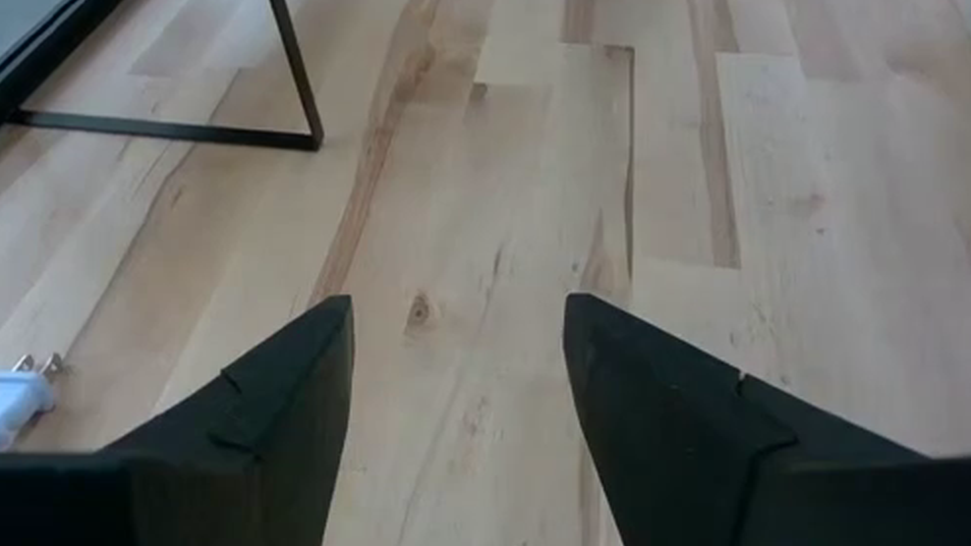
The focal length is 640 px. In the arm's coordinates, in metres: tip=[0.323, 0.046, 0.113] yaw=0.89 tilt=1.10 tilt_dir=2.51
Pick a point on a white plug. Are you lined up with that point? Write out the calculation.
White plug: at (16, 399)
Spot straight below the gripper: (477, 537)
Offset right in the image ≈ -0.166 m
Offset up in the image ≈ 0.046 m
Image right, in the arm's axes = (cos(yaw), sin(yaw)) = (cos(0.89), sin(0.89)) = (0.629, 0.777)
Image up, in the arm's axes = (-sin(yaw), cos(yaw)) = (-0.777, 0.629)
Move = offset right × image right + offset up × image up = -0.166 × (0.629, 0.777) + 0.046 × (-0.777, 0.629) = (-0.140, -0.100) m
Goal = tip + move = (0.323, 0.046) + (-0.140, -0.100) = (0.183, -0.054) m
Length of the move = √((-0.140)² + (-0.100)²) = 0.172 m
Lined up (within 0.02 m)? 0.172 ≥ 0.02, so no
